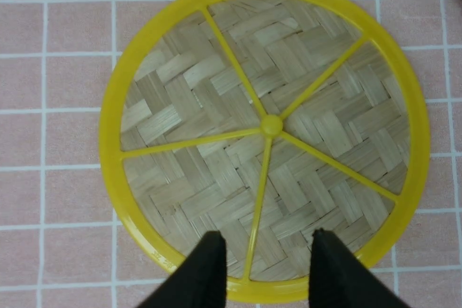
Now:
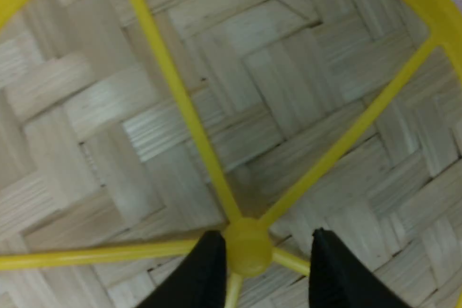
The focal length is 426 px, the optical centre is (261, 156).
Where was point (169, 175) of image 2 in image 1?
[232, 102]
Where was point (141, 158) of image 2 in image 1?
[219, 94]
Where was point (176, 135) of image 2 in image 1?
[234, 83]
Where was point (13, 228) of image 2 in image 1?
[159, 132]
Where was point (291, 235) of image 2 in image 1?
[295, 130]
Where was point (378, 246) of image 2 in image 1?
[344, 139]
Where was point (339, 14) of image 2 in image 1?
[311, 27]
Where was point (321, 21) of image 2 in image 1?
[302, 30]
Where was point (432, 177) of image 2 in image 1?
[372, 106]
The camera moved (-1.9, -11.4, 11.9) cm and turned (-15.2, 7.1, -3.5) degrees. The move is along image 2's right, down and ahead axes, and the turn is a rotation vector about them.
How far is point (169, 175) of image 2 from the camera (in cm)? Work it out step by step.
Same point in image 1: (232, 102)
Lens distortion: small
Corrected for the turn = (232, 102) rotated by (15.2, -7.1, 3.5) degrees = (181, -25)
Disparity in y = -25 - 175 = -200 px
Pixels from centre = -25 - 156 = -181 px
Depth = (focal length · move down - pixels from centre · move ahead) / disparity = (426 · (-11.4) - (-181) · 11.9) / (-200) = (-4856.4 - (-2153.9)) / (-200) = -2702.5 / (-200) = 13.5 cm
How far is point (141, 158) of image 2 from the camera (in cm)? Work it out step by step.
Same point in image 1: (219, 94)
Lens distortion: small
Corrected for the turn = (219, 94) rotated by (15.2, -7.1, 3.5) degrees = (167, -36)
Disparity in y = -36 - 158 = -194 px
Pixels from centre = -36 - 156 = -192 px
Depth = (focal length · move down - pixels from centre · move ahead) / disparity = (426 · (-11.4) - (-192) · 11.9) / (-194) = (-4856.4 - (-2284.8)) / (-194) = -2571.6 / (-194) = 13.3 cm
